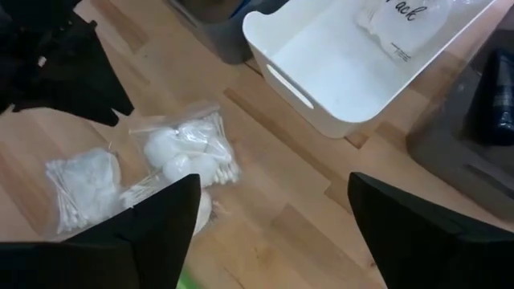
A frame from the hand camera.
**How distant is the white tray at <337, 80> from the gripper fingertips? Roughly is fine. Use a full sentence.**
The gap between the jaw tips and the white tray at <337, 80> is about 21 centimeters.

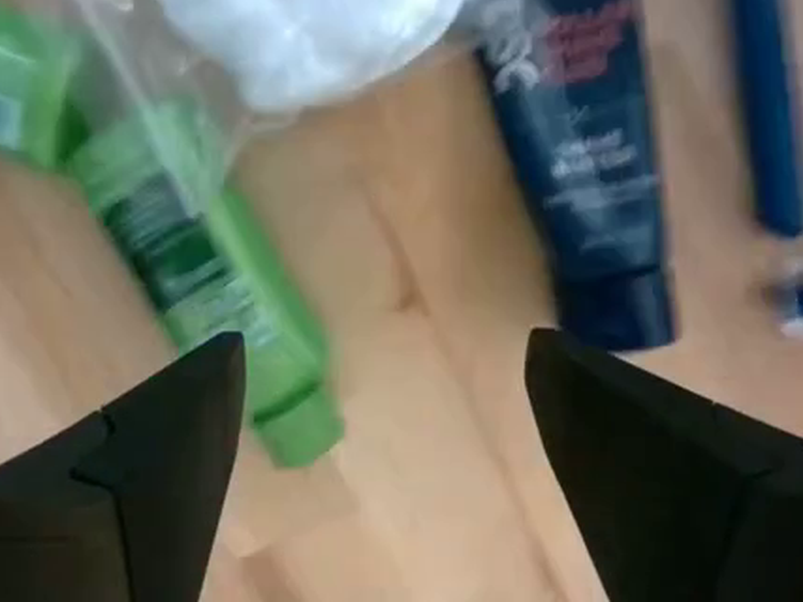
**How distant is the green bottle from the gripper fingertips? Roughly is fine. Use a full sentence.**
The gap between the jaw tips and the green bottle is about 6 centimeters.

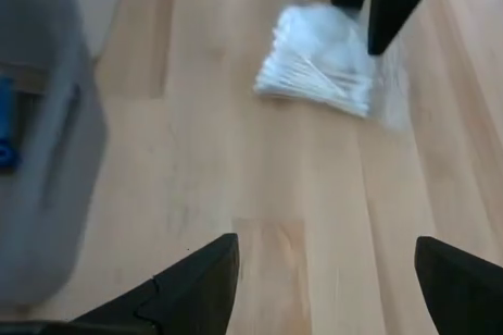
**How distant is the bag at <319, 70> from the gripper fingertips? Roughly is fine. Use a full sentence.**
The gap between the jaw tips and the bag at <319, 70> is about 17 centimeters.

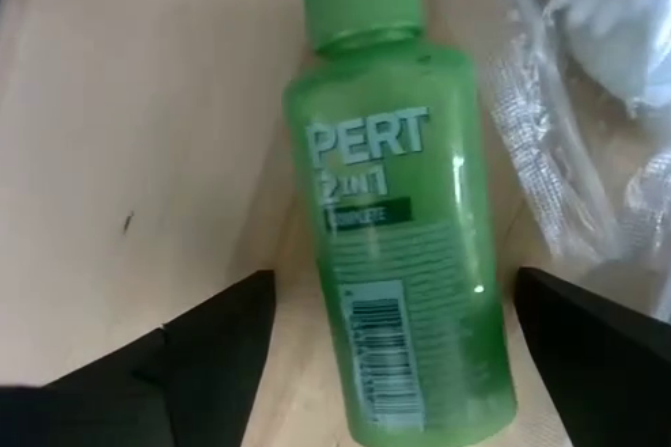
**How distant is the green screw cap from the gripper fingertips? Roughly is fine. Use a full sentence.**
The gap between the jaw tips and the green screw cap is about 7 centimeters.

